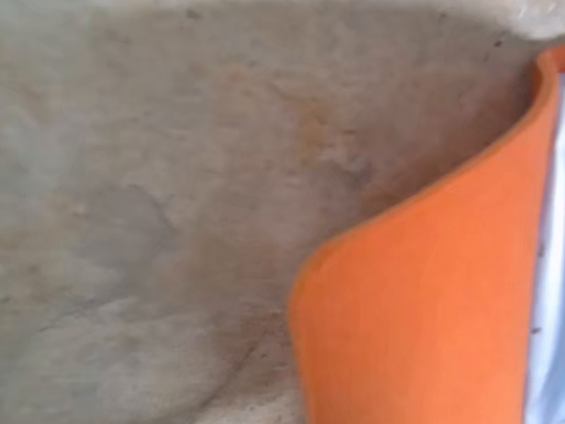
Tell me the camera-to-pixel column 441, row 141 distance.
9.3 centimetres
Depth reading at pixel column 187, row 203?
8.0 centimetres
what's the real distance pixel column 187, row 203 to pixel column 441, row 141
5.1 centimetres
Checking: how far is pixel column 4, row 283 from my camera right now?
7.4 centimetres
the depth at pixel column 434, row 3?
8.3 centimetres
